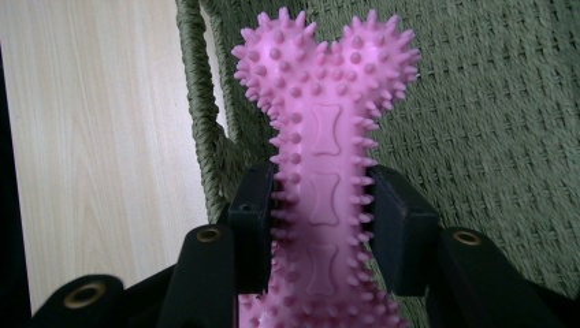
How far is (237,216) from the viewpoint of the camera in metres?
0.07

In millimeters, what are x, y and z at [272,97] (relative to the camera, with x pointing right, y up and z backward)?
(-4, 17, -78)

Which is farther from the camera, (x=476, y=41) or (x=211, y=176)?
(x=476, y=41)

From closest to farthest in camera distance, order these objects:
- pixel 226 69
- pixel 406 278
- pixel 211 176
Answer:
pixel 406 278 → pixel 211 176 → pixel 226 69

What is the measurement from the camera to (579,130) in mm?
203

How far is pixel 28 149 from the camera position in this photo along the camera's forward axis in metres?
0.28

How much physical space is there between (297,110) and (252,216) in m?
0.03

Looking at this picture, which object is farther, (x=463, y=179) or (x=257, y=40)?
(x=463, y=179)

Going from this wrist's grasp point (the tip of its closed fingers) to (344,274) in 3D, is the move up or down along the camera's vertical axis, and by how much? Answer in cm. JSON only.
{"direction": "down", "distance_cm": 2.1}

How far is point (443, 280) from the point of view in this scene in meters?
0.06

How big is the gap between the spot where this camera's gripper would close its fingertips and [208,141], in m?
0.04

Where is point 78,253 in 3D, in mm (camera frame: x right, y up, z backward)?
(-186, -79, -261)

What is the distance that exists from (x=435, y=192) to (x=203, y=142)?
171mm

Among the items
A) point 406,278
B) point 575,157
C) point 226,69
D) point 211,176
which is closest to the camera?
point 406,278

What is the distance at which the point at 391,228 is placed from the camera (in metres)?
0.07

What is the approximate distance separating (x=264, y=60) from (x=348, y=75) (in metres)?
0.02

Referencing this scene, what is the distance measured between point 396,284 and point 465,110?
193 mm

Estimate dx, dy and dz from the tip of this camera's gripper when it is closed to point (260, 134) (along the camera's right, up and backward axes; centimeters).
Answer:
(-3.1, 2.9, -11.9)

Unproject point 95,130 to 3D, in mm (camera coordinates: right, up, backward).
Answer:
(-178, 30, -270)

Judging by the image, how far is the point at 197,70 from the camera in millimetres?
126

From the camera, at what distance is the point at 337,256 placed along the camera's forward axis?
7.3 centimetres

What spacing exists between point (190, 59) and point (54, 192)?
238 mm

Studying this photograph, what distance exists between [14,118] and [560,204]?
46.4cm

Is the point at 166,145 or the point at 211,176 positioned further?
the point at 166,145

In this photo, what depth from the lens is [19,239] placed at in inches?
11.71

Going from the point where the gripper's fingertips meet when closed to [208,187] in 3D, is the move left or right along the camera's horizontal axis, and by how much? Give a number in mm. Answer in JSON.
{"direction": "left", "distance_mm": 41}

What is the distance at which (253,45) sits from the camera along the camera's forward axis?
0.08m
